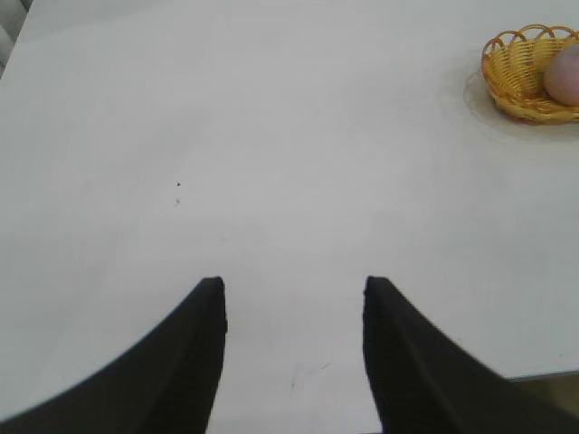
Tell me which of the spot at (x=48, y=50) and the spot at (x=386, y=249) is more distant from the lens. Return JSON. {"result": "spot at (x=48, y=50)"}
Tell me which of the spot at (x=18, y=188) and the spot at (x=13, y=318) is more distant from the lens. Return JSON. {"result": "spot at (x=18, y=188)"}
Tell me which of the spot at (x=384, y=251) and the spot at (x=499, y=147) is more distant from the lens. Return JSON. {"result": "spot at (x=499, y=147)"}
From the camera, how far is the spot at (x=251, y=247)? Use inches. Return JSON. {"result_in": 15.4}
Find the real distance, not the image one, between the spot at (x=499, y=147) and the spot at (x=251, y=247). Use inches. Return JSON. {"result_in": 9.9}
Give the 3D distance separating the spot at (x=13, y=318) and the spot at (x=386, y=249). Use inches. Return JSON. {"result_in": 11.7}
